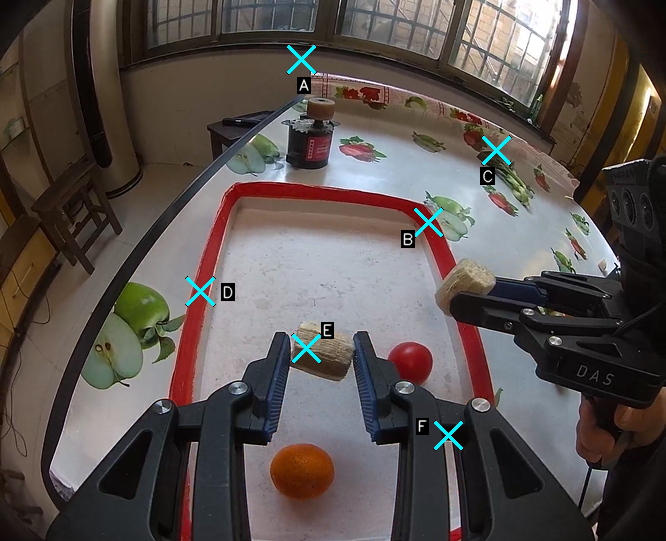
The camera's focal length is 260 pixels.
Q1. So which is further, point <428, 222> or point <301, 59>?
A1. point <301, 59>

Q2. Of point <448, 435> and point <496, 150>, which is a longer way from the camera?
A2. point <496, 150>

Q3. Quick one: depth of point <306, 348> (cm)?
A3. 10.9

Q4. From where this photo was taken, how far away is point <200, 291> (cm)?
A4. 16.2

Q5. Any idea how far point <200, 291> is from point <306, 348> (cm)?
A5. 9.5

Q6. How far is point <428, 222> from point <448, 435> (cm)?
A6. 22.6

